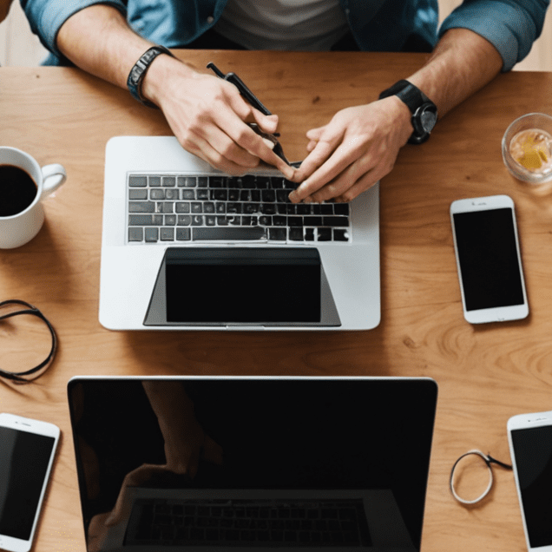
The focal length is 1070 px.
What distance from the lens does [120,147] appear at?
167 centimetres

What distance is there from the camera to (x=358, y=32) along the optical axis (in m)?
2.04

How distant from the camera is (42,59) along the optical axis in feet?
9.45

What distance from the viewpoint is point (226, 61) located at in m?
1.77

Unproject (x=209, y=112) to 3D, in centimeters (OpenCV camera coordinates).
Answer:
(-10, -24, 160)

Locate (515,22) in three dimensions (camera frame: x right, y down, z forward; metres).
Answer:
(0.39, -0.41, 1.80)

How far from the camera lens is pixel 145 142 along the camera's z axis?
167cm

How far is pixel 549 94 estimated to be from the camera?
5.84 ft

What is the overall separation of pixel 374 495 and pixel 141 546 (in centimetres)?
32

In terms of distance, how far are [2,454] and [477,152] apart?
2.83ft

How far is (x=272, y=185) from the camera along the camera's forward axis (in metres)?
1.63

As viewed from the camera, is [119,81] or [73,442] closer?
[73,442]

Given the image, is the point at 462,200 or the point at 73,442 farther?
the point at 462,200

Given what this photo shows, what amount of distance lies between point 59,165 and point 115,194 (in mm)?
103

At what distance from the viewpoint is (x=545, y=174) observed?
1.69m

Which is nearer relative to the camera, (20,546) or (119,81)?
(20,546)

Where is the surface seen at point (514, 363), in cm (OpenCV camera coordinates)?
(35, 13, 158)

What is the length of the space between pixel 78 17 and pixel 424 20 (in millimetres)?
712

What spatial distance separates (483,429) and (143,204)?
1.98 ft

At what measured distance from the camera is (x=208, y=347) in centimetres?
157

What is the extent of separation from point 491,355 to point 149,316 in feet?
1.66
